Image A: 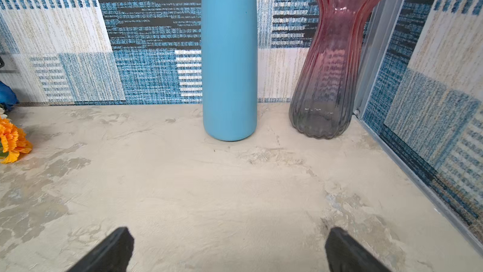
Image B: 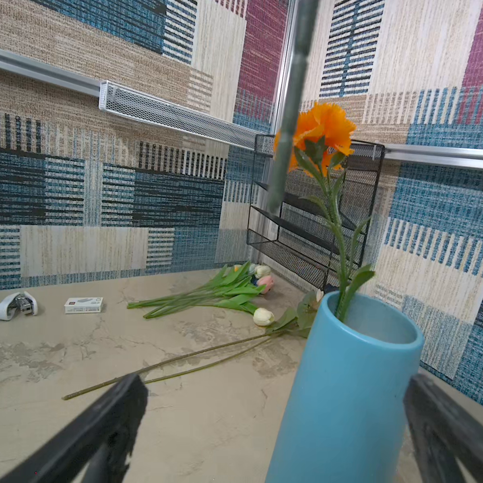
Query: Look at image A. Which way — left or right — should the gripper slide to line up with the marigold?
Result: left
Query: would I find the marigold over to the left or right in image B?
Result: right
